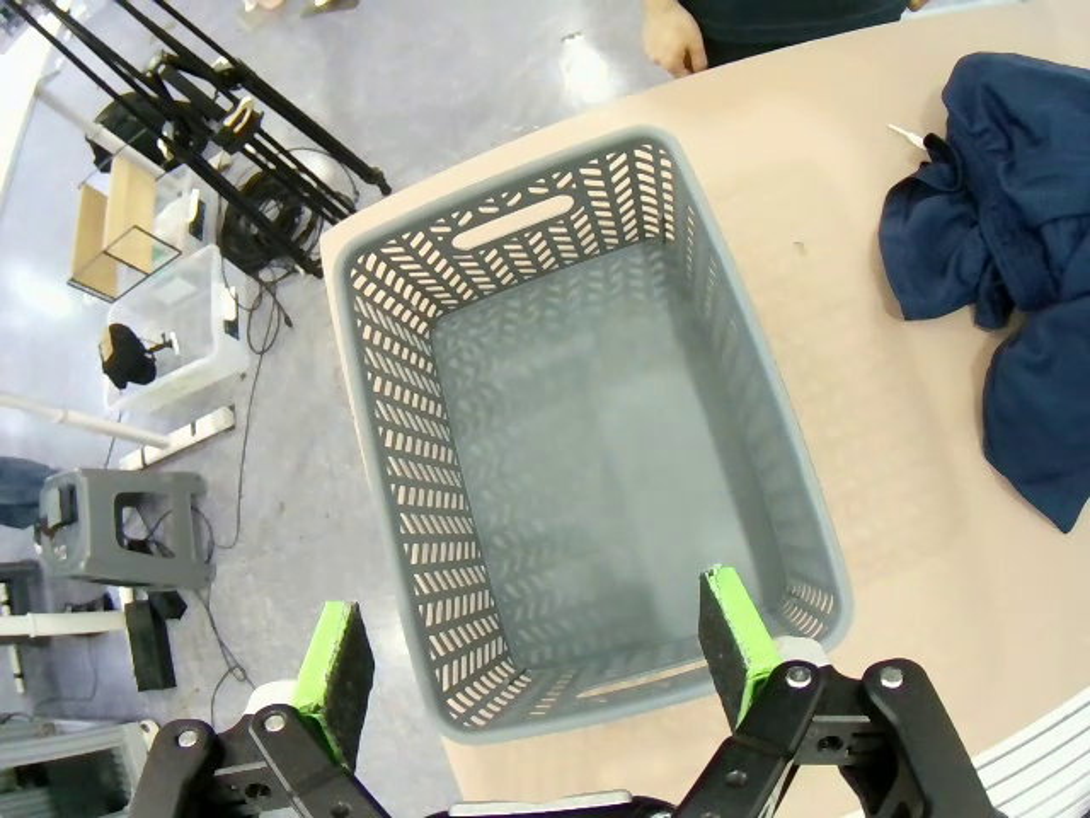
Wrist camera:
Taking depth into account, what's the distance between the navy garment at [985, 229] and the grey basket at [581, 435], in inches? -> The distance is about 13.3 in.
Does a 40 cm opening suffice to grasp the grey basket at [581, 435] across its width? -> yes
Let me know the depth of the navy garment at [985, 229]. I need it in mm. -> Its depth is about 348 mm.
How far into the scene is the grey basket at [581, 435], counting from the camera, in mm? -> Depth: 432 mm.
